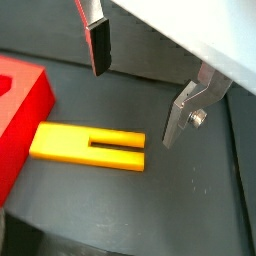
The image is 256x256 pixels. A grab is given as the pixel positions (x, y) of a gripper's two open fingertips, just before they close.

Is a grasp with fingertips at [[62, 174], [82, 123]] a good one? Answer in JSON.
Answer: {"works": true}

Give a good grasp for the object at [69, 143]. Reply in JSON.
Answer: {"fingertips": [[83, 175], [93, 124]]}

